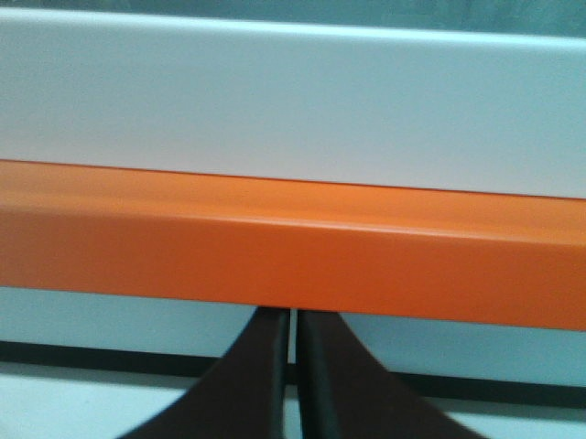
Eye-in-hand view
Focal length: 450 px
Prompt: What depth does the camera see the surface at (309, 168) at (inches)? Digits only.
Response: 4

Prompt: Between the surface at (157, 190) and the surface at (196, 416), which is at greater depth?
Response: surface at (157, 190)

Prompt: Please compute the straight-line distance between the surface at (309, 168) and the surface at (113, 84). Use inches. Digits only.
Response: 2

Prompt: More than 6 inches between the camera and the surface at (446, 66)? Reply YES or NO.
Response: NO

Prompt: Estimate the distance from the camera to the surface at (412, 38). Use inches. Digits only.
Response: 4

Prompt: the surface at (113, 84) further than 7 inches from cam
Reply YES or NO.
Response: NO

